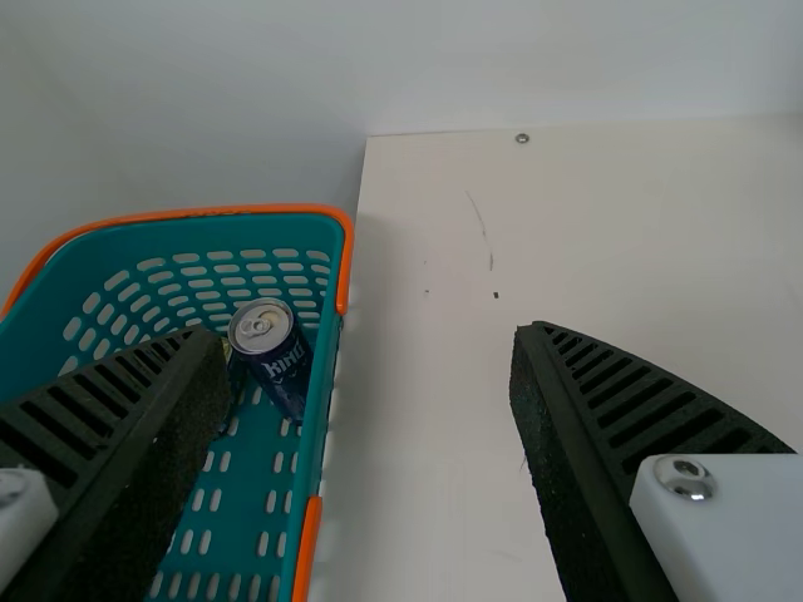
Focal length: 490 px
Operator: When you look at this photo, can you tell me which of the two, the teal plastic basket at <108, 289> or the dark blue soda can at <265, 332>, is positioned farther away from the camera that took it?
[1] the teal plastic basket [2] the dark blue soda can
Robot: 1
